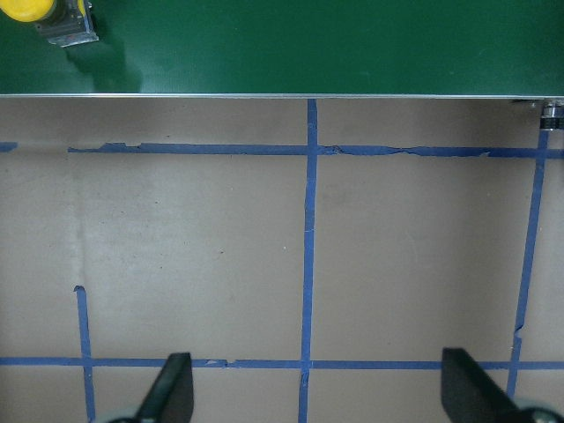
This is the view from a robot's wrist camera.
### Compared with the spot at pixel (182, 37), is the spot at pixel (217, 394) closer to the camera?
Nope.

